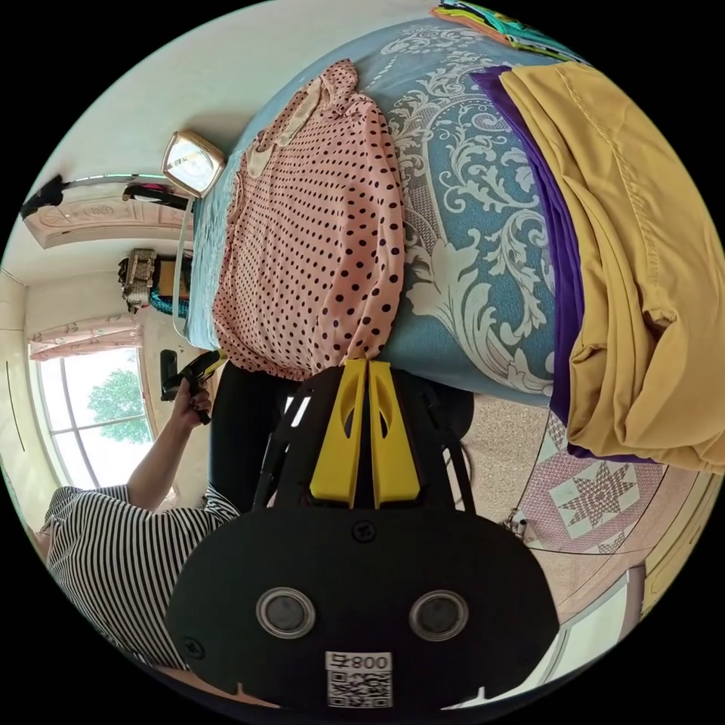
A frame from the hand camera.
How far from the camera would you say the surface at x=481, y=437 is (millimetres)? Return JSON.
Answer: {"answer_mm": 615}
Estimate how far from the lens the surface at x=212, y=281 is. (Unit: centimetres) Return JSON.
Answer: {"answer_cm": 57.3}
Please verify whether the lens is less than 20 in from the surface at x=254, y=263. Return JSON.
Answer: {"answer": true}
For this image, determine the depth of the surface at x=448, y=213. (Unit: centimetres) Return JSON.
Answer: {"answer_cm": 13.6}
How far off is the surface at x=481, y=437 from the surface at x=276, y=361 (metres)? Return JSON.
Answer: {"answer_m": 0.643}
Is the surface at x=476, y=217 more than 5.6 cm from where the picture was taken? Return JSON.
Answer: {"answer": true}
